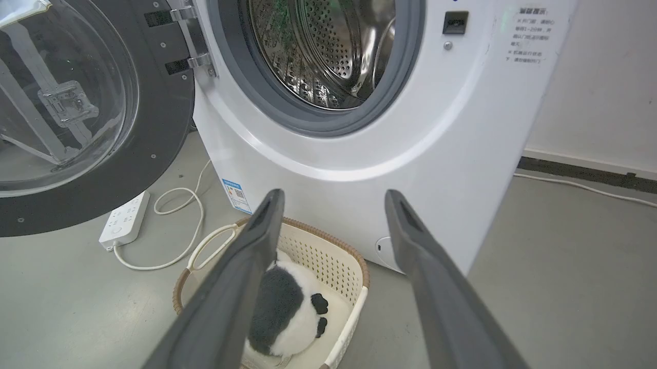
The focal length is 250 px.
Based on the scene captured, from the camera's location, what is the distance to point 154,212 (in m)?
0.816

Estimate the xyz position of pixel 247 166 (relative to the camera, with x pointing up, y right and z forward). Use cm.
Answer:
(3.3, -17.9, 56.8)

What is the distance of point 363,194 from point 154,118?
382mm

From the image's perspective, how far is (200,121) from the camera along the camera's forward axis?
553mm

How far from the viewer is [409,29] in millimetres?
281

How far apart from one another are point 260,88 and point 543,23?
398mm

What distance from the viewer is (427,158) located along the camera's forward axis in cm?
34.0

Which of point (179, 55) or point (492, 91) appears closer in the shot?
point (492, 91)

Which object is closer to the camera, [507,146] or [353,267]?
[507,146]

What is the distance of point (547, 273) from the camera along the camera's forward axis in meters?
0.528

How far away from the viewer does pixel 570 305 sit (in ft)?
1.545

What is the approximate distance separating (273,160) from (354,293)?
0.299 m

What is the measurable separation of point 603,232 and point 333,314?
69.2cm

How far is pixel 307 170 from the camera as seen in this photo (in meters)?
0.488

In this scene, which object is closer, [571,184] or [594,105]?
[594,105]

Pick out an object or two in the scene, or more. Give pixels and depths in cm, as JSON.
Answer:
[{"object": "drum", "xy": [328, 51], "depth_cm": 67.8}, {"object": "washing machine door", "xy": [154, 154], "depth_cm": 45.2}]

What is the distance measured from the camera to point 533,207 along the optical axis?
679 millimetres

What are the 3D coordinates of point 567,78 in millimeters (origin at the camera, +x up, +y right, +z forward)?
(262, 615, 617)
